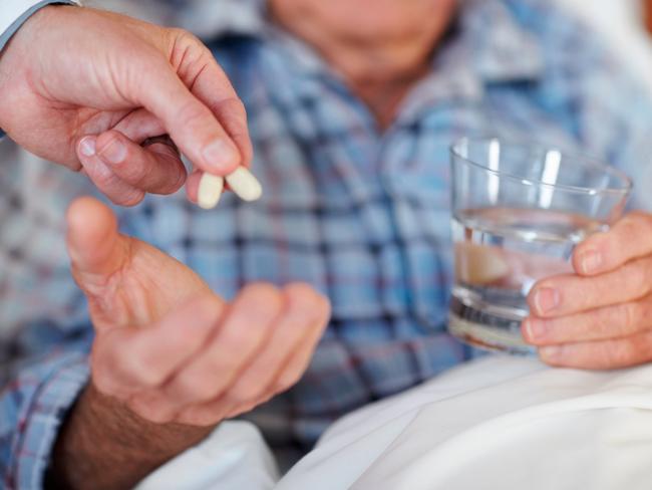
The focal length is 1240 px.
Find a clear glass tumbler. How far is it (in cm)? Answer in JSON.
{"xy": [519, 230], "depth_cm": 58.2}
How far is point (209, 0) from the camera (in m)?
0.76
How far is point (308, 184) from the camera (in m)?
0.73
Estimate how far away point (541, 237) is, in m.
0.57
